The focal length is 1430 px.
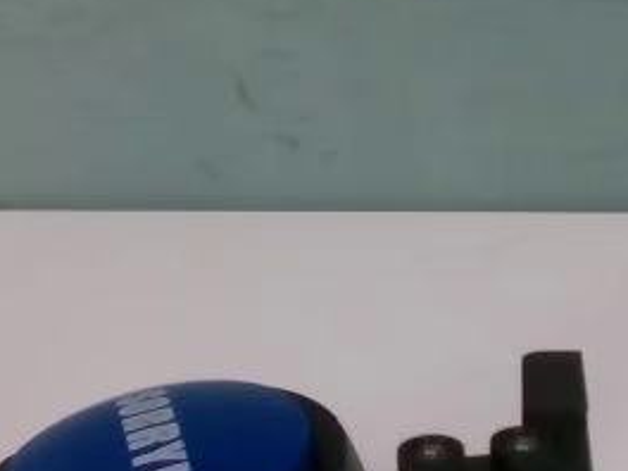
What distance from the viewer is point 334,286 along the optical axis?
1.571 feet

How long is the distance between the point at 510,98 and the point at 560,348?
12.2cm

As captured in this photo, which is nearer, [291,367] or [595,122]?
[291,367]

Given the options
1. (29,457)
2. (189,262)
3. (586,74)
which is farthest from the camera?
(189,262)

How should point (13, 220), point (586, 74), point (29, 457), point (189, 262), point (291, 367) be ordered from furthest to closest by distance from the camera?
point (13, 220) > point (189, 262) > point (586, 74) > point (291, 367) > point (29, 457)

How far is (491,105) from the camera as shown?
506mm

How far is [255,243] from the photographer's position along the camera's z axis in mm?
525

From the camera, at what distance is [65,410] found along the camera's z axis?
42.4 cm

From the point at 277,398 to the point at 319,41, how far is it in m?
0.218

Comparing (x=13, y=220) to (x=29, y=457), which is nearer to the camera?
(x=29, y=457)

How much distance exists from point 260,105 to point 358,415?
0.595 ft

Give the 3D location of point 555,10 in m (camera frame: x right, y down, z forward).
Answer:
(0.082, -0.077, 0.482)

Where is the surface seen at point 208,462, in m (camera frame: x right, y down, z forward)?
(-0.021, 0.046, 0.299)

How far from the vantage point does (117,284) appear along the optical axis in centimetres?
51.0

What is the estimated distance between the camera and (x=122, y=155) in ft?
1.889

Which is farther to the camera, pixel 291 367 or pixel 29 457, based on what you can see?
pixel 291 367

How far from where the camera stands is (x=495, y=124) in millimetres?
508

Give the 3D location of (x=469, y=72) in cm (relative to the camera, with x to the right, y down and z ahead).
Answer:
(5.4, -5.7, 50.4)

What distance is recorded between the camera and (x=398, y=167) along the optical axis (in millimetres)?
530

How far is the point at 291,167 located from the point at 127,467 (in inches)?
10.25

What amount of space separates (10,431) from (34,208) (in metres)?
0.198

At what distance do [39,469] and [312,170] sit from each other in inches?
9.98

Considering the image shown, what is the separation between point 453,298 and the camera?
1.495ft
